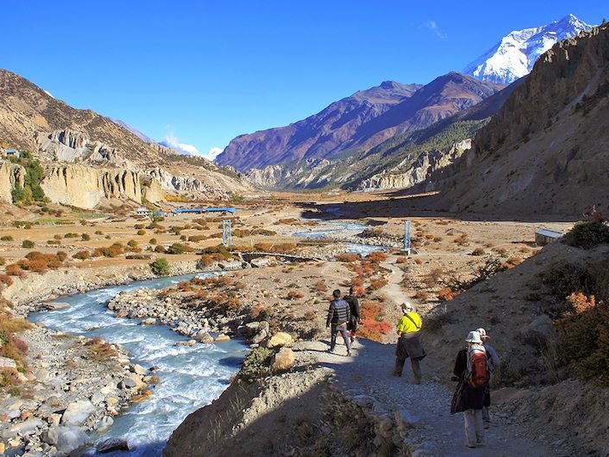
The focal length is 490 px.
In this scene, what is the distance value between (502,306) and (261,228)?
60.1 m

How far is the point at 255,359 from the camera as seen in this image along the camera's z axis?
1373cm

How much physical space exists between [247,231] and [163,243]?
15.4m

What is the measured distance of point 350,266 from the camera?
38.0 metres

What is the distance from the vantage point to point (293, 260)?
45333mm

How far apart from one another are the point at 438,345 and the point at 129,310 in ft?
64.7

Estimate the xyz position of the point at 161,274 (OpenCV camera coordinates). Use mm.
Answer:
(-11609, 3756, 39681)

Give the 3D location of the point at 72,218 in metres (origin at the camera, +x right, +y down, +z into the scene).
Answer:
(-36.37, -1.60, 76.23)

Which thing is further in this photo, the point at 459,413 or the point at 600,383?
the point at 459,413

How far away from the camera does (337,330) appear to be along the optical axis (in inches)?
535

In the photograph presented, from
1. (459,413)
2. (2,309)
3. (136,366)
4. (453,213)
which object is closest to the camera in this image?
(459,413)

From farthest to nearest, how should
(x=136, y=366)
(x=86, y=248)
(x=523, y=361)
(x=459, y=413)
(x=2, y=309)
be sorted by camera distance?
1. (x=86, y=248)
2. (x=2, y=309)
3. (x=136, y=366)
4. (x=523, y=361)
5. (x=459, y=413)

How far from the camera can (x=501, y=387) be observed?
1029 centimetres

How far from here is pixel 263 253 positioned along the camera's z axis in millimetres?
47530

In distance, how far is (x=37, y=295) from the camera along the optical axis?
32.0 m

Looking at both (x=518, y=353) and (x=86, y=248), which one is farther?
(x=86, y=248)

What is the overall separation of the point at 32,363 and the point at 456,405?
17422 mm

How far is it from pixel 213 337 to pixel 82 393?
285 inches

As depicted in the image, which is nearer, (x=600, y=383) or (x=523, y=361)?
(x=600, y=383)

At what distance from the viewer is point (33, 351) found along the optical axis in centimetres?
2046

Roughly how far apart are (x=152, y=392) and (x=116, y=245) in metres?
33.5

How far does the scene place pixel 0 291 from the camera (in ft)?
96.7

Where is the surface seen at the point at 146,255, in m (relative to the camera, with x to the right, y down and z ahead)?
(-14.17, 2.46, 43.70)
